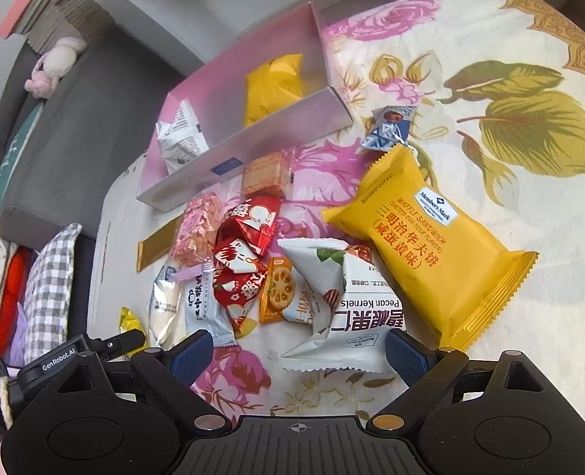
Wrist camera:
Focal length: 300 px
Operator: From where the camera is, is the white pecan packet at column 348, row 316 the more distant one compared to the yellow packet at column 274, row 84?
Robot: No
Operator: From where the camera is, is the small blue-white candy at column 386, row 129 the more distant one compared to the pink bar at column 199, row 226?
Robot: No
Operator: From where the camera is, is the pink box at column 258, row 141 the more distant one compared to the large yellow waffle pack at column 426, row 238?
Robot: Yes
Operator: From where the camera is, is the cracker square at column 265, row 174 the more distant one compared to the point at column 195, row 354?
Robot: Yes
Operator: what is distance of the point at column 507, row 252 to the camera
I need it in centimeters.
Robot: Depth: 12.8 centimeters.
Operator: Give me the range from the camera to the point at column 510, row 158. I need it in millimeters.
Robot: Depth: 162 millimeters.
